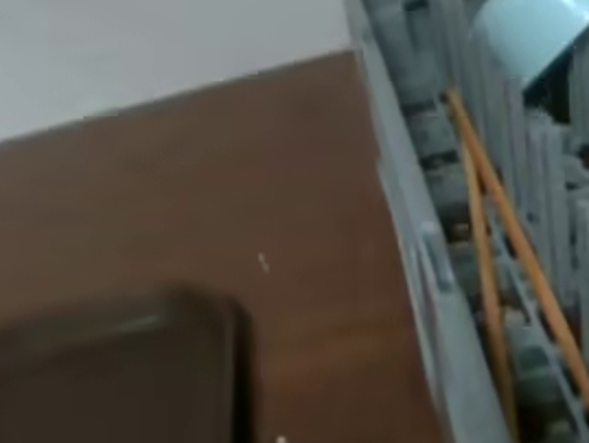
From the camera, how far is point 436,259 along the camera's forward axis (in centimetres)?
22.2

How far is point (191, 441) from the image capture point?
0.314 metres

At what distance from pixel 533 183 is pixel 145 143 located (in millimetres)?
358

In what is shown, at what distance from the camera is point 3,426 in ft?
1.153

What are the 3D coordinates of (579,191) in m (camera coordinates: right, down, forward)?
(0.142, -0.015, 0.348)

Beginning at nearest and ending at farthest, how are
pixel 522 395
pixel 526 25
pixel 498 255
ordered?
1. pixel 522 395
2. pixel 498 255
3. pixel 526 25

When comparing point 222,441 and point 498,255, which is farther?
point 498,255

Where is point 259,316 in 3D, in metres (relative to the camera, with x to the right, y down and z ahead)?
(-0.017, 0.048, 0.369)

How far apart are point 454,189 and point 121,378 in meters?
0.194

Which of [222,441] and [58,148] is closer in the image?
[222,441]

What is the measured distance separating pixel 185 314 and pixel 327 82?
263mm

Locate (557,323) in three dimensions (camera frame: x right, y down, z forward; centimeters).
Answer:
(10.3, 3.9, 27.8)

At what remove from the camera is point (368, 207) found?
0.419 metres

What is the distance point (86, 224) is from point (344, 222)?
0.185 metres

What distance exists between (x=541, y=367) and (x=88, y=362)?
0.723 ft

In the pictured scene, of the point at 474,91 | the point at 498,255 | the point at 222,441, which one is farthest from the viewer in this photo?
the point at 474,91

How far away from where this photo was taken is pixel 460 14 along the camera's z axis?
498 mm

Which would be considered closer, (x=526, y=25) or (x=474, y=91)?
(x=526, y=25)

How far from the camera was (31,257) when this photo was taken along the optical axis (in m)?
0.472

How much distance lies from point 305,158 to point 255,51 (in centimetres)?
16.8

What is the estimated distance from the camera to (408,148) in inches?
10.69

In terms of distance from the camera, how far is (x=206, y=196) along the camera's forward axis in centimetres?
47.6

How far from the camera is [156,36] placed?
0.595m
